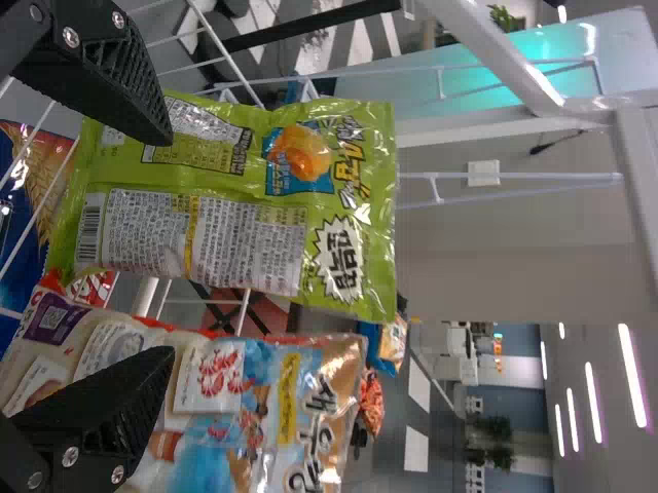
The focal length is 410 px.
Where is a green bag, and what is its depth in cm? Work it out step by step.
Location: (263, 200)
Edges: (73, 172), (393, 214)
Size in the image = √((393 - 73)² + (214 - 172)²) = 323 px
Actual size ≈ 22.1 cm
Depth = focal length · actual size / size in the image = 410 · 22.1 / 323 = 28.1 cm
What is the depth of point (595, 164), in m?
1.424
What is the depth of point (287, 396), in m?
0.193
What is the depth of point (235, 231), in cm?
26.2
